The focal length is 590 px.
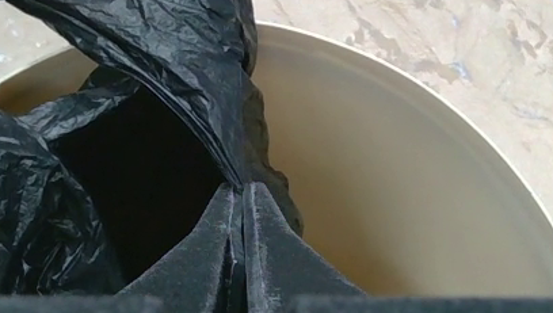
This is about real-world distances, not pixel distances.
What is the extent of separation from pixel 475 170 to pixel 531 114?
0.341m

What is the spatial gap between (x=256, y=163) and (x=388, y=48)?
1.263 feet

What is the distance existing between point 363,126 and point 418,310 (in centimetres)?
19.6

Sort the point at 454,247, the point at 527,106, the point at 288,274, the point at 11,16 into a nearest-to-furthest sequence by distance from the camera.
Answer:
the point at 288,274, the point at 454,247, the point at 11,16, the point at 527,106

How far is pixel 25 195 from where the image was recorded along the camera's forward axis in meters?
0.130

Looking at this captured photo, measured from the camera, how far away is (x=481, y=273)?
0.225 meters

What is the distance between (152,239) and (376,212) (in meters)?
0.116

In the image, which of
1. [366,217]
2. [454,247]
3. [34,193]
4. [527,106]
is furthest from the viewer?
[527,106]

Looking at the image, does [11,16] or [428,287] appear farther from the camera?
[11,16]

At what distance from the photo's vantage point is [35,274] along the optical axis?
13.5 cm

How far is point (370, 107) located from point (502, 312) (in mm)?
189

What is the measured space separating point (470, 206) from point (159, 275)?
159mm

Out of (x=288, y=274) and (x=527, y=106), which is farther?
(x=527, y=106)

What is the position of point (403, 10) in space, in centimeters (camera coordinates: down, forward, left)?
(-13.0, 52.3, -11.2)

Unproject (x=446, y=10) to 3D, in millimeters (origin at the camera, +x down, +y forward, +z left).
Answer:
(-132, 534, -153)

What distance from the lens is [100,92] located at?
0.495 ft

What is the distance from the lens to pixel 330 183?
254mm

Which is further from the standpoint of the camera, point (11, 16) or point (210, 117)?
point (11, 16)

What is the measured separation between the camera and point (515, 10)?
551 millimetres

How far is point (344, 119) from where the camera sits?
229 mm

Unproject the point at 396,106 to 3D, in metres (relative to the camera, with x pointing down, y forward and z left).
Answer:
(-0.018, 0.215, -0.043)

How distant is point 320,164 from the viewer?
9.77 inches

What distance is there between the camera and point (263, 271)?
8.9 cm
